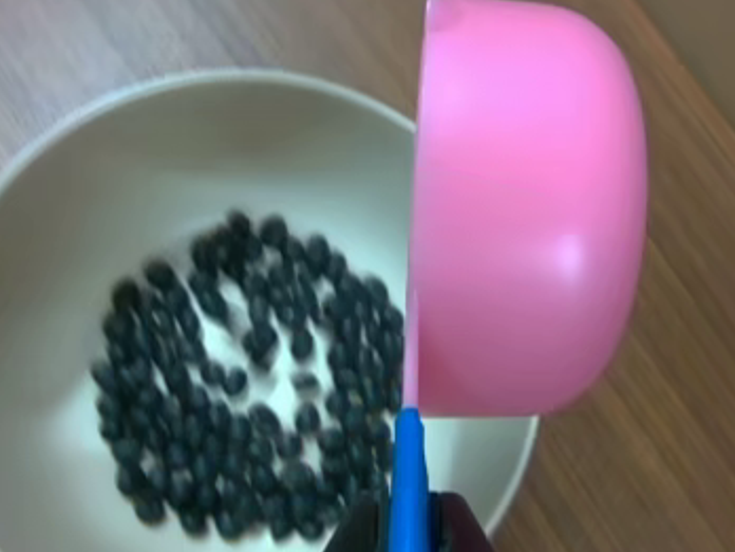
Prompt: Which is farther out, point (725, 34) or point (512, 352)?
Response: point (725, 34)

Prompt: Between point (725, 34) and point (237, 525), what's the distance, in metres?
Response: 0.352 m

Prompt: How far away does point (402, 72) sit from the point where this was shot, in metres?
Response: 0.351 m

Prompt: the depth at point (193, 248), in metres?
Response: 0.259 m

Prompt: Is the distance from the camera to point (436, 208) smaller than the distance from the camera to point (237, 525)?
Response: yes

